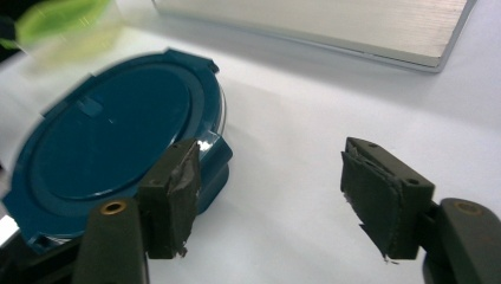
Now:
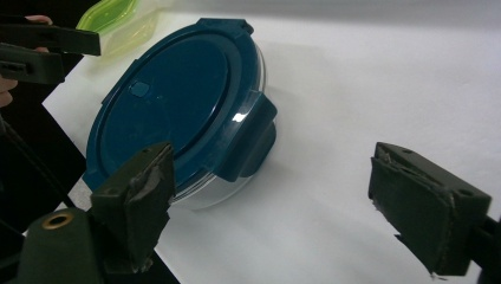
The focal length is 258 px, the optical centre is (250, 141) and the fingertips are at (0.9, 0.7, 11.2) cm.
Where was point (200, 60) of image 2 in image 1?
[162, 91]
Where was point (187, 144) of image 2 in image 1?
[137, 176]
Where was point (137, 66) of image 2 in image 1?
[92, 83]
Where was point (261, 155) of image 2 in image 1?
[212, 195]
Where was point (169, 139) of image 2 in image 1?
[118, 167]
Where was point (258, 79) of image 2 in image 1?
[218, 121]
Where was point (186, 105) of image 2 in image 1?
[141, 134]
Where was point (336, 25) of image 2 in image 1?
[292, 76]
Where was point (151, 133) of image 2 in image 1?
[98, 157]
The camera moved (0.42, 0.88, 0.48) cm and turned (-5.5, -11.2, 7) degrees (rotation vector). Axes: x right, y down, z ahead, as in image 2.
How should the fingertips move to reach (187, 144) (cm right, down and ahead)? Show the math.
Match in image 1: (137, 176)
Lens distortion: small
Corrected for the turn = (137, 176) rotated by (5.5, 11.2, -7) degrees = (197, 159)
Shift in y = 159 − 144 = 15 px
Pixels from centre = 159 − 141 = 18 px
Depth = (focal length × move down − pixels from centre × move ahead) / shift = (258 × 0.88 − 18 × 0.48) / 15 = (227.04 − 8.64) / 15 = 218.4 / 15 = 14.6 cm
Right of the camera = (x − centre x) × depth / focal length = (187 − 250) × 14.6 / 258 = -3.6 cm
Down from the camera = (y − centre y) × depth / focal length = (144 − 141) × 14.6 / 258 = 0.2 cm
From the fingertips = (right, down, depth) − fingertips = (-3.6, 0.2, 14.6) − (0.9, 0.7, 11.2) = (-4.5, -0.5, 3.4) cm
If I closed now, would that point be between the fingertips? no
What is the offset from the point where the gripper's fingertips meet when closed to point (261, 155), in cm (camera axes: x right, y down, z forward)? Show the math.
Match in image 1: (212, 195)
Lens distortion: small, but the point shifts too little to triangulate reliably
Depth ≈ 19.6 cm
Right of the camera = (x − centre x) × depth / focal length = (261 − 250) × 19.6 / 258 = 0.8 cm
Down from the camera = (y − centre y) × depth / focal length = (155 − 141) × 19.6 / 258 = 1.1 cm
From the fingertips = (right, down, depth) − fingertips = (0.8, 1.1, 19.6) − (0.9, 0.7, 11.2) = (-0.1, 0.4, 8.4) cm
If I closed now, would that point be between the fingertips? no
